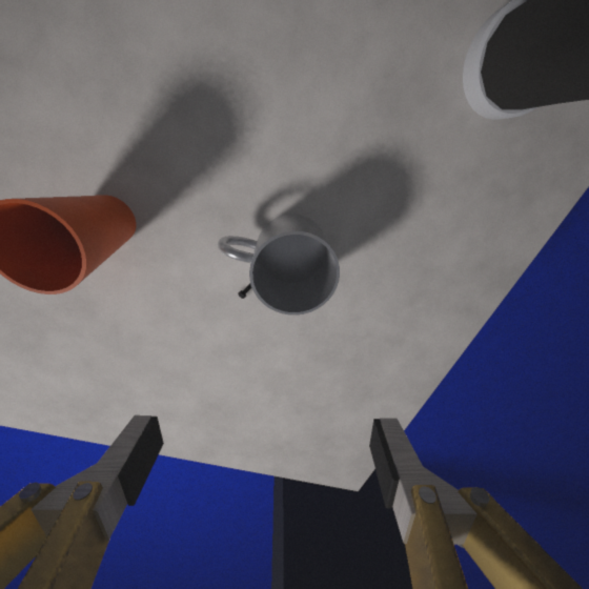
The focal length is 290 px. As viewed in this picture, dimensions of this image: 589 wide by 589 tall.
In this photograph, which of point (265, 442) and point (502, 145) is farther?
point (265, 442)

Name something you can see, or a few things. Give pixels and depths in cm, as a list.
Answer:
- mug (288, 264): 34.3 cm
- cup (52, 247): 26.6 cm
- bolt (244, 291): 35.3 cm

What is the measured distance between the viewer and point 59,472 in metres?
1.658

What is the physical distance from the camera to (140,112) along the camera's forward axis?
10.76 inches

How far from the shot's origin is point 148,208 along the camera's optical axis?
1.024ft

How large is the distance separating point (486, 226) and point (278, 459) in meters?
0.480

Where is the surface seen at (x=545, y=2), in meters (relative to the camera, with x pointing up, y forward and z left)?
(0.197, 0.194, -0.169)

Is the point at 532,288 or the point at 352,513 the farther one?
the point at 352,513

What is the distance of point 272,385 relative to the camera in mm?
431

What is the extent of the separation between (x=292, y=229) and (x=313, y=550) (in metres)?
1.439

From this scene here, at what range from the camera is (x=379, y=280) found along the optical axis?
36.2 cm

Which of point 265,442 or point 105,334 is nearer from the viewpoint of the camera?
point 105,334

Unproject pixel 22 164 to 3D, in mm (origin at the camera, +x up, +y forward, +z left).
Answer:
(131, 288, 274)

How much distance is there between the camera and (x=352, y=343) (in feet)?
1.321

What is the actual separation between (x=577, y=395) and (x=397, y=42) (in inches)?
82.65

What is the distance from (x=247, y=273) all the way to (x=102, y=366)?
252 millimetres

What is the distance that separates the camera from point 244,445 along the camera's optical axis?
487mm

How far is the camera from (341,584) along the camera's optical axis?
110.8 cm
